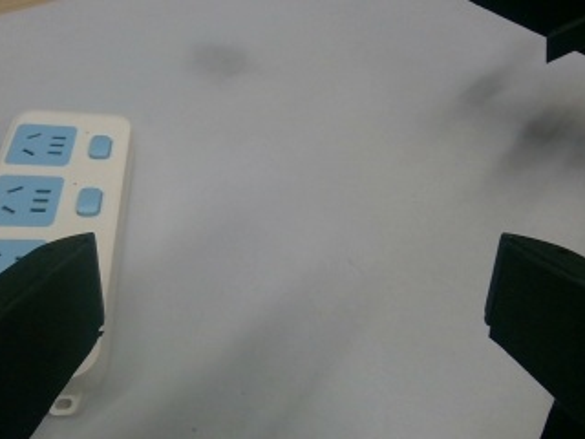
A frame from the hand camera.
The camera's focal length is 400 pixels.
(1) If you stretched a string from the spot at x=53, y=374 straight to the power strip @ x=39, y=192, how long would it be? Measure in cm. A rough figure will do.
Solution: ~17 cm
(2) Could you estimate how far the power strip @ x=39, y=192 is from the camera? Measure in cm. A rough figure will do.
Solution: ~20 cm
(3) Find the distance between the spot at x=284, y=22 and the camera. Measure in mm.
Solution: ~424 mm
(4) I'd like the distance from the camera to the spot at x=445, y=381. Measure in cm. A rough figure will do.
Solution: ~23 cm
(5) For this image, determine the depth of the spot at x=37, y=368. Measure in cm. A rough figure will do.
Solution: ~6 cm
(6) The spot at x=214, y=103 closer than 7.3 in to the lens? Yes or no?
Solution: No
